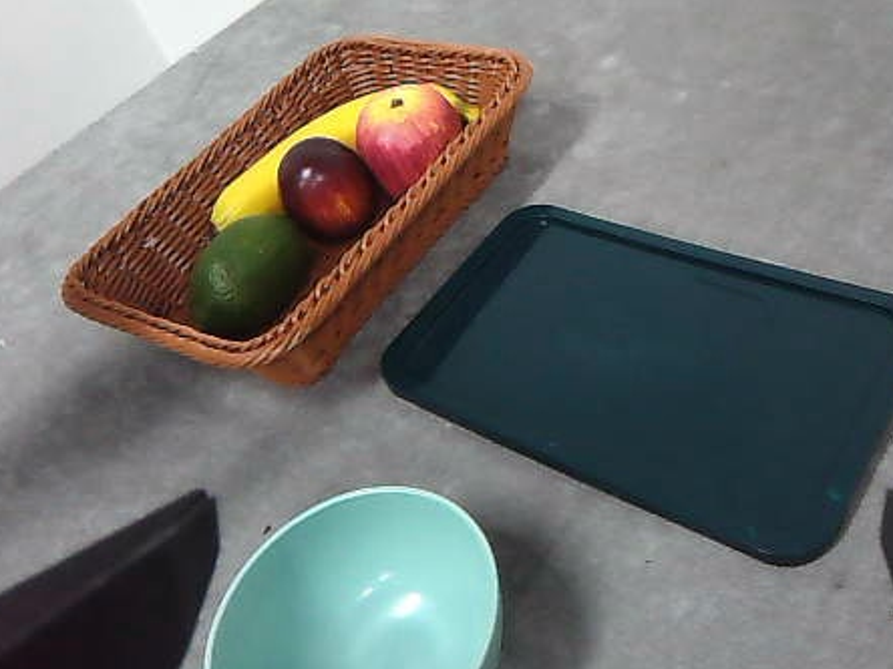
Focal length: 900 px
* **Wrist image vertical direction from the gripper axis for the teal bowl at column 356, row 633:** down
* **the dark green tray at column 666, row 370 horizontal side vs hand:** right
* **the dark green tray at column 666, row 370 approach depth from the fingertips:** 326 millimetres
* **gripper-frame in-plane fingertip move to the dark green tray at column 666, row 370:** right by 62 millimetres / down by 136 millimetres
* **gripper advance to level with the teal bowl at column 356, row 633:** 214 millimetres
